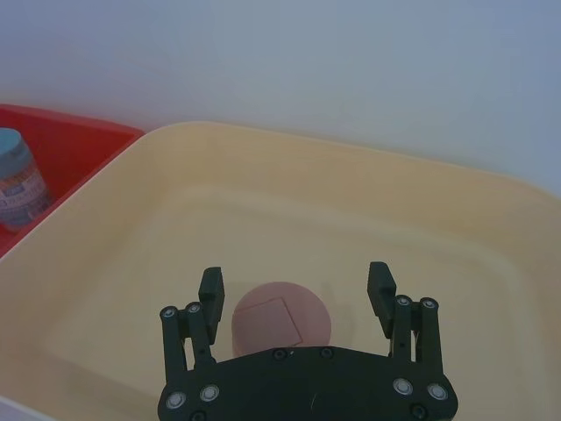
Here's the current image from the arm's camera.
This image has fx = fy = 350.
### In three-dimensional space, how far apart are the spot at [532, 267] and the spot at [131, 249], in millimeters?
339 millimeters

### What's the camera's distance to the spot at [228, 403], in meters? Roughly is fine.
0.10 meters

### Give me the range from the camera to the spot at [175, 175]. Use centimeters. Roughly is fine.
34 centimeters

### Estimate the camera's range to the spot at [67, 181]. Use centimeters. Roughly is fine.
35 centimeters

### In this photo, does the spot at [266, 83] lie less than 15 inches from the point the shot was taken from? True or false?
true

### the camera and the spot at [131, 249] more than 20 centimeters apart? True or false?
true

